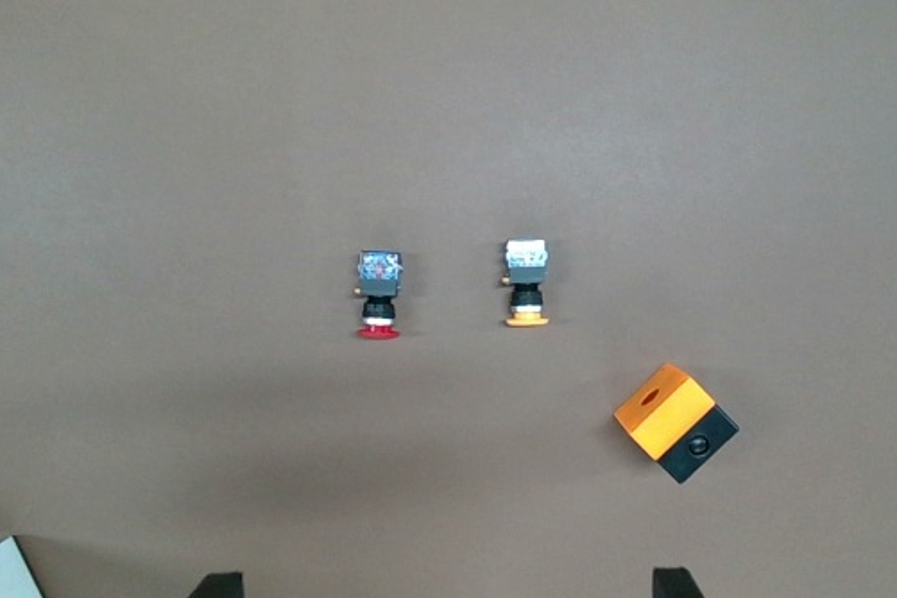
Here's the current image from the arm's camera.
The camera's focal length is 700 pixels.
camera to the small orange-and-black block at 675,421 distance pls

around 59 cm

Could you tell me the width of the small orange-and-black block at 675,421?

around 9 cm

